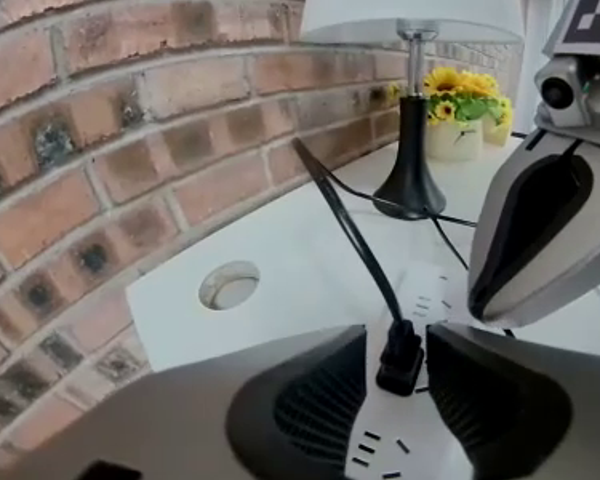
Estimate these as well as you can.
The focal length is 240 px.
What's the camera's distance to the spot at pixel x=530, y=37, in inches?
About 55.2 in
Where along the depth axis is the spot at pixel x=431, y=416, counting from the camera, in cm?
About 10.7 cm
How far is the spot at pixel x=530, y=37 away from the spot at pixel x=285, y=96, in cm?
About 372.2 cm
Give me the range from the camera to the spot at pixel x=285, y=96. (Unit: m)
About 0.287 m
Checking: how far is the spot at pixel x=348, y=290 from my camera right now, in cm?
About 19.9 cm
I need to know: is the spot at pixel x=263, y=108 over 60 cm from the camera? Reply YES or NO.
NO
